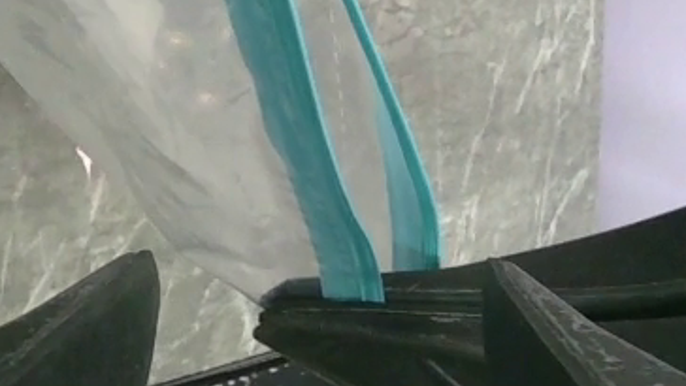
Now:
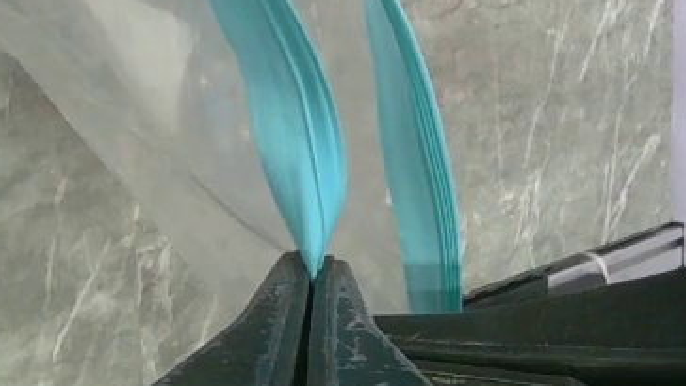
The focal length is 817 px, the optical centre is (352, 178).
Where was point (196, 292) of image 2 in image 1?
hidden
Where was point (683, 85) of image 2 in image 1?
[610, 124]
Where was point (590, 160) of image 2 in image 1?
[524, 190]
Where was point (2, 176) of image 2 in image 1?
out of view
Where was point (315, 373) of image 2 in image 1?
on the gripper
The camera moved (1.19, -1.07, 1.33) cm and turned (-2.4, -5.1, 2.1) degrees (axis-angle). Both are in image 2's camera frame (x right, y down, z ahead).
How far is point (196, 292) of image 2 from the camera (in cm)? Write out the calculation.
In image 1: hidden, so can't triangulate
Depth by eye ≈ 37.6 cm
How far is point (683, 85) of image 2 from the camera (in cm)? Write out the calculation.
In image 1: (610, 124)
Lens distortion: small
Corrected for the turn = (610, 124) rotated by (2.4, 5.1, -2.1) degrees = (691, 76)
Disparity in y = 76 - 85 = -9 px, too small to triangulate
Depth by eye ≈ 78.9 cm
